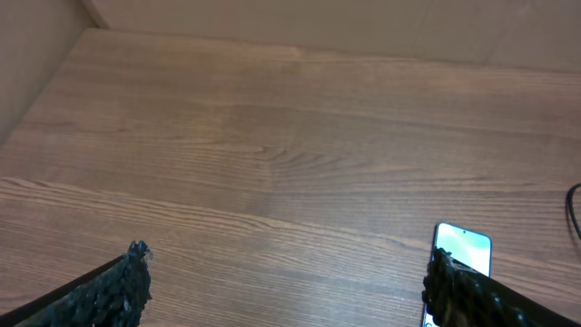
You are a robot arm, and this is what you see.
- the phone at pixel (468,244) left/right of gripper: Right
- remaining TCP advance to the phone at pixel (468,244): 0.252 meters
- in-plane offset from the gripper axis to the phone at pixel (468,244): 0.252 meters to the right, then 0.213 meters down
